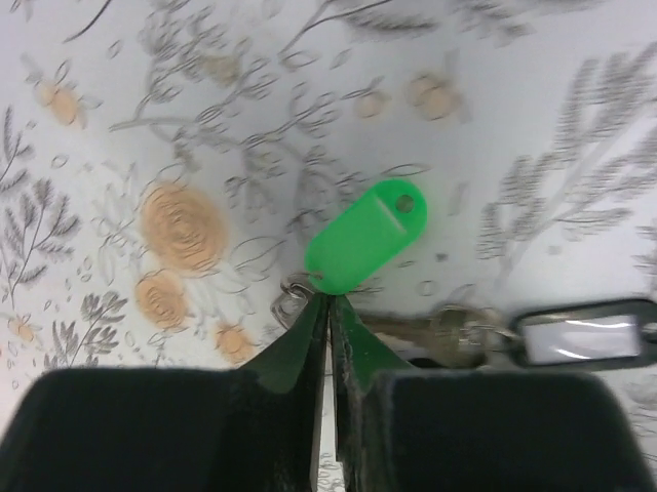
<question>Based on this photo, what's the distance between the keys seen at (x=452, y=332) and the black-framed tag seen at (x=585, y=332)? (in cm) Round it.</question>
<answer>4</answer>
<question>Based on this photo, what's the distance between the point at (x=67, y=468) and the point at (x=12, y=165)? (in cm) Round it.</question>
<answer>20</answer>
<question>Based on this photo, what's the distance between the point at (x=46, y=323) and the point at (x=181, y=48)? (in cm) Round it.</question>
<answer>17</answer>
